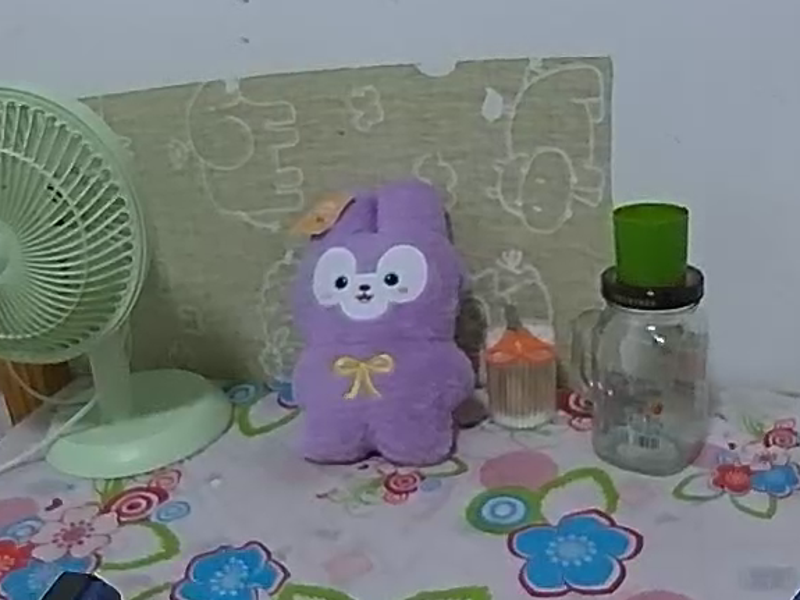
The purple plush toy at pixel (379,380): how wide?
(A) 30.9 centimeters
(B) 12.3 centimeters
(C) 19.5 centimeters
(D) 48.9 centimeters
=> B
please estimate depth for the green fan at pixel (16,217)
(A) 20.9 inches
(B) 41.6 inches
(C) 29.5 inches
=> A
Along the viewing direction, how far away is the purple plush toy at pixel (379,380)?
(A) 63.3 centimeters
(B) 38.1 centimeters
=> A
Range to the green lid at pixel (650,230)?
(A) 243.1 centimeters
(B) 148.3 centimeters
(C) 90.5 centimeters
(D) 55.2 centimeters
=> D
